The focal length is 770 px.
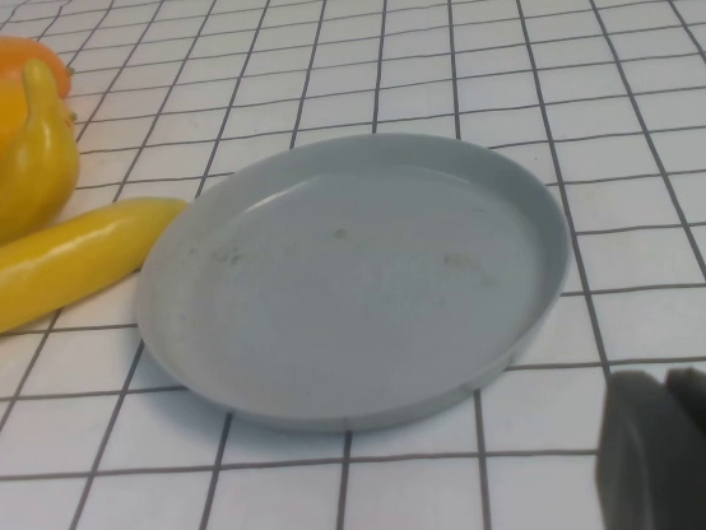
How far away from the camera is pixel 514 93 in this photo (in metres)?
0.476

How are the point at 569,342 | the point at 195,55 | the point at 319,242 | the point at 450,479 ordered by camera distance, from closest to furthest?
the point at 450,479
the point at 569,342
the point at 319,242
the point at 195,55

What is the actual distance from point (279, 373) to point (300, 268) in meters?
0.068

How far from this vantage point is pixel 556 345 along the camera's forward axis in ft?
1.015

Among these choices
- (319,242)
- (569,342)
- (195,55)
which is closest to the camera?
(569,342)

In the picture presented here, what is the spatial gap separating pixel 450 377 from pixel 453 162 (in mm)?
144

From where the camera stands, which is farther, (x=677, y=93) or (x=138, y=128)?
(x=138, y=128)

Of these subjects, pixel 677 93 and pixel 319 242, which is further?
pixel 677 93

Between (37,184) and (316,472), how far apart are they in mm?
219

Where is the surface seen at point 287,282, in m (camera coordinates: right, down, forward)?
(-0.031, 0.008, 0.365)

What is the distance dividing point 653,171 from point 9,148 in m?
0.324

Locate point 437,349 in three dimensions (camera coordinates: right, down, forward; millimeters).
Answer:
(35, 35, 314)

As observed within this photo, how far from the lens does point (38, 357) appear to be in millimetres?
356

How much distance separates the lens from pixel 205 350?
336 millimetres

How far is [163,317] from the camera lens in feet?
1.145

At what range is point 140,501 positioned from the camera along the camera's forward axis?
284 millimetres

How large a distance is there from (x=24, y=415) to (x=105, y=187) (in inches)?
6.98

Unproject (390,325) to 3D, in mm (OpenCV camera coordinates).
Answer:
(16, 26, 330)

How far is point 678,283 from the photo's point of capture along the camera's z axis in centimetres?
32.6

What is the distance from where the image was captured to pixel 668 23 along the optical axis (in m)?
0.515

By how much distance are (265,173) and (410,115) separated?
0.113m

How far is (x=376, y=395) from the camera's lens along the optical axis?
30.1 centimetres

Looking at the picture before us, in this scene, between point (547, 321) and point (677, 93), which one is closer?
point (547, 321)
